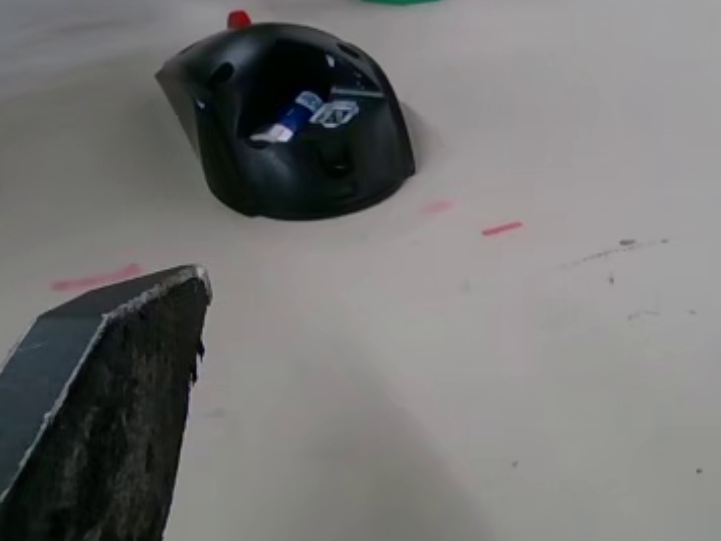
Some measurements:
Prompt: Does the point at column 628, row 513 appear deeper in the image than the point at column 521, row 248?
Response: No.

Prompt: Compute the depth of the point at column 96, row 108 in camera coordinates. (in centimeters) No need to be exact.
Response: 29

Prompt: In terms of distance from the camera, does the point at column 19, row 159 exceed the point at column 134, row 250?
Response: Yes.

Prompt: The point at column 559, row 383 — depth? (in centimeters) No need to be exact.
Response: 16

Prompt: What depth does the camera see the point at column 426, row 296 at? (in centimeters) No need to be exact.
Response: 19

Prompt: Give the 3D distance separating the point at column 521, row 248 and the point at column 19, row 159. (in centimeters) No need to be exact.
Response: 17

